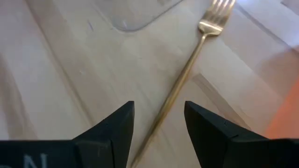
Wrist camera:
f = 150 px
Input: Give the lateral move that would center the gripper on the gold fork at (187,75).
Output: From here, 3.1 centimetres to the right.
